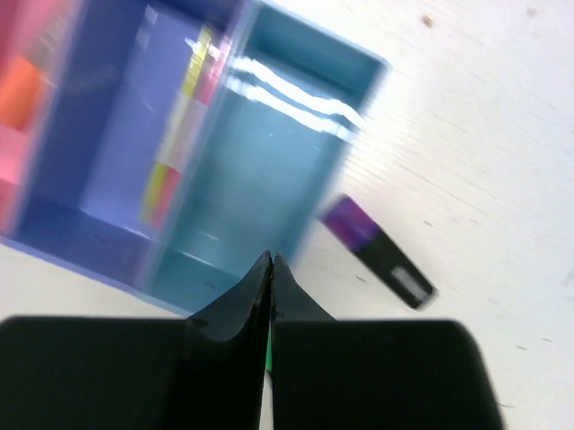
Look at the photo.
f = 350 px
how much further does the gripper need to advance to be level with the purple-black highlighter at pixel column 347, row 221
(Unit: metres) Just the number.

0.076

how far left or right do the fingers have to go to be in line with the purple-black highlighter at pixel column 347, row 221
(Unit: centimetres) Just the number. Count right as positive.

4.9

